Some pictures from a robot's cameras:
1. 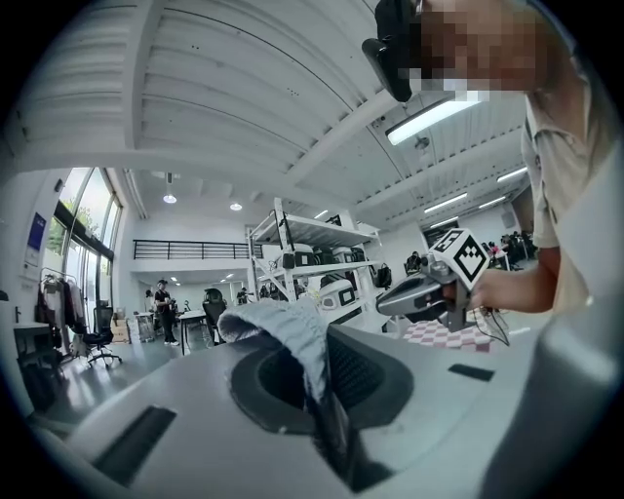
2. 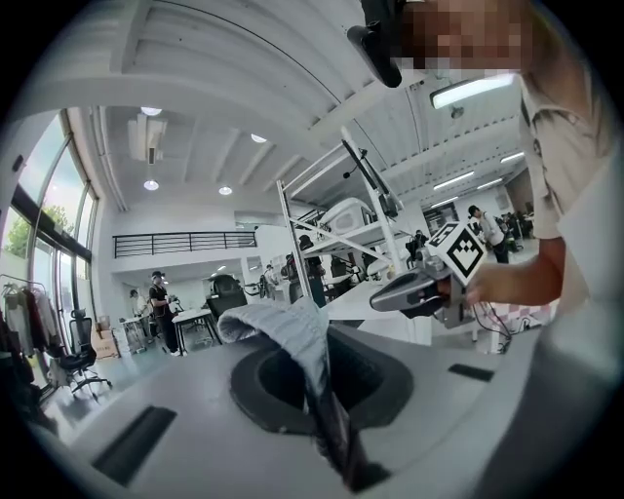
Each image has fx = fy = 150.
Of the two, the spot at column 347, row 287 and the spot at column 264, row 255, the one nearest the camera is the spot at column 347, row 287.
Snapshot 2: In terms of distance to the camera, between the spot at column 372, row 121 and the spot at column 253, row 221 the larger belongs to the spot at column 253, row 221.
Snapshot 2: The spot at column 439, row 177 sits 11 ft from the camera.
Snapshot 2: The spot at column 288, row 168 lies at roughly 21 ft from the camera.
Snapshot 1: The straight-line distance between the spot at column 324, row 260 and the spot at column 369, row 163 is 6 ft.
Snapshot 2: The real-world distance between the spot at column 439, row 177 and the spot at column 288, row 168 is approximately 20 ft.
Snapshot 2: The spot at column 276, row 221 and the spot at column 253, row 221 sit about 5 ft from each other.
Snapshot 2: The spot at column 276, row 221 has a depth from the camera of 29 ft.
